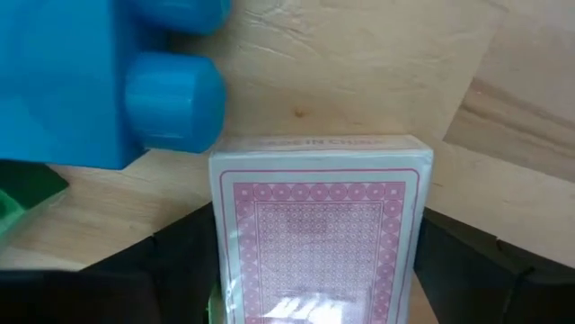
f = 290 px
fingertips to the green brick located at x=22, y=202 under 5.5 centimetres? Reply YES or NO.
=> NO
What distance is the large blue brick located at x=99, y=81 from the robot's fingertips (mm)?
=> 78 millimetres away.
